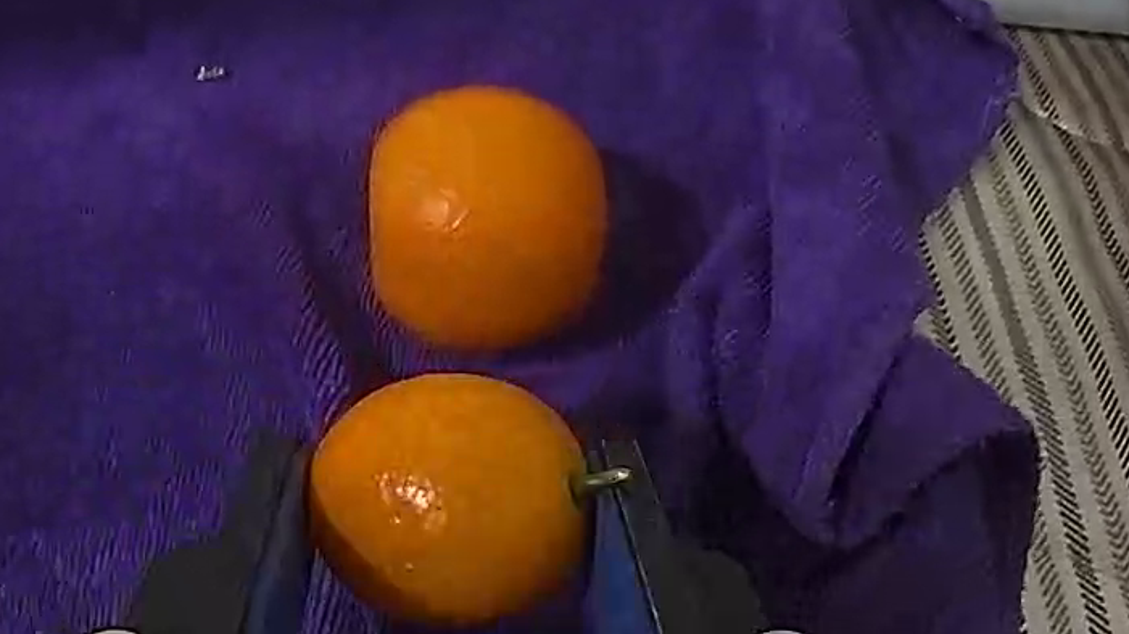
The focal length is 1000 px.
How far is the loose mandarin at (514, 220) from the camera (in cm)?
14.5
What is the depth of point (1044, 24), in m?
0.214
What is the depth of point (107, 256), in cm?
18.1
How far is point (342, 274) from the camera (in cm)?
17.1
